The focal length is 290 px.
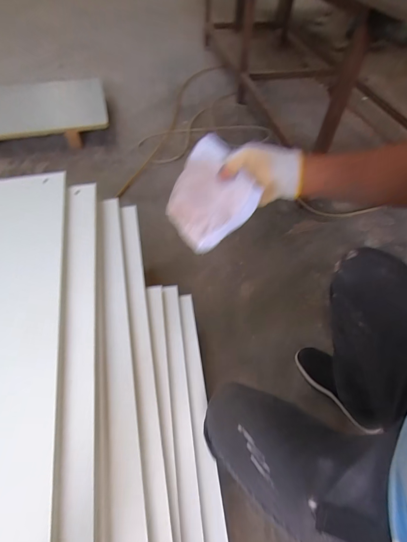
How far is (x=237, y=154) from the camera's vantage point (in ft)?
1.471

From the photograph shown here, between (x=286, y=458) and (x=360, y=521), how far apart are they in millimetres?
109

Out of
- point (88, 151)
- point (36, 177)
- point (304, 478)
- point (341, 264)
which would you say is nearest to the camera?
point (304, 478)

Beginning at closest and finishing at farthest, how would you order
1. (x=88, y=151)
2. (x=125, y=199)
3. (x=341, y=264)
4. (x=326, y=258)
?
(x=341, y=264)
(x=326, y=258)
(x=125, y=199)
(x=88, y=151)

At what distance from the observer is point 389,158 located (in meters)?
0.440

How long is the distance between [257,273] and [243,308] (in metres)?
0.153

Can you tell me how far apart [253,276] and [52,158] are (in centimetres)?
105.1

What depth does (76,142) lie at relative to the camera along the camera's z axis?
1342 mm

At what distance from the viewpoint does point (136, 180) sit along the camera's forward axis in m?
1.218

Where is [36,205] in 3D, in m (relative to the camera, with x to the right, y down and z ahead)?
(-0.494, -0.194, 0.856)

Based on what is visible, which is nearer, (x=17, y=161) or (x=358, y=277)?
(x=358, y=277)

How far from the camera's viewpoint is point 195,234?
47.7 centimetres

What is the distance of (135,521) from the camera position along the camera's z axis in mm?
533

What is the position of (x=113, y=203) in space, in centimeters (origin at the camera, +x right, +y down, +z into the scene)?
(-27.0, -20.1, 86.6)

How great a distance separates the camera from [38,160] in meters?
1.328

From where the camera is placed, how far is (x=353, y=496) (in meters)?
0.385

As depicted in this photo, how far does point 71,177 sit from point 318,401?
1.369 metres

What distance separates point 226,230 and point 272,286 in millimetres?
567

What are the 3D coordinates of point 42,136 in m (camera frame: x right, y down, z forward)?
(-0.710, -0.593, 1.273)

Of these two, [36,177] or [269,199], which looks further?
[36,177]

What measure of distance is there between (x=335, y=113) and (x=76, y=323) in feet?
3.184

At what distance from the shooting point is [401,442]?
0.353 meters

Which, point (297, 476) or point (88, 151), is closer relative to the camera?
point (297, 476)
